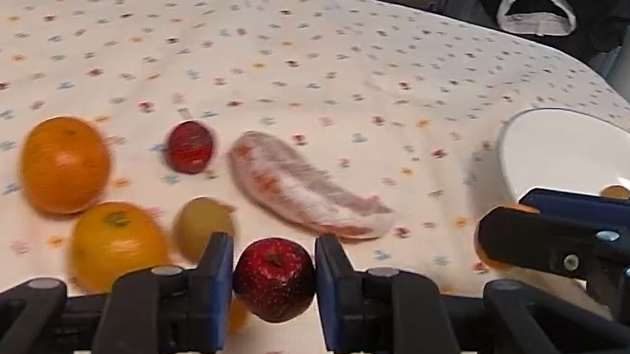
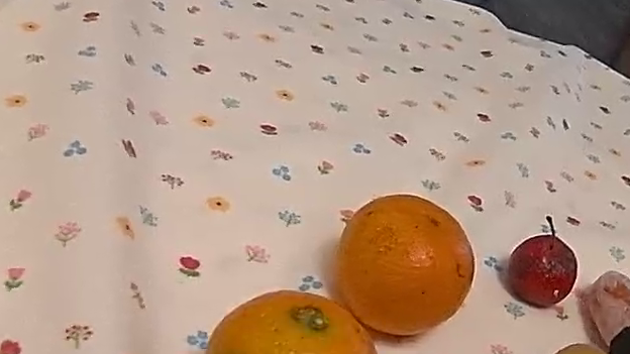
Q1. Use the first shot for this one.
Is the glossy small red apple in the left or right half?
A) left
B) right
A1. A

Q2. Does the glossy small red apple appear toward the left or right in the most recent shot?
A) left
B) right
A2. B

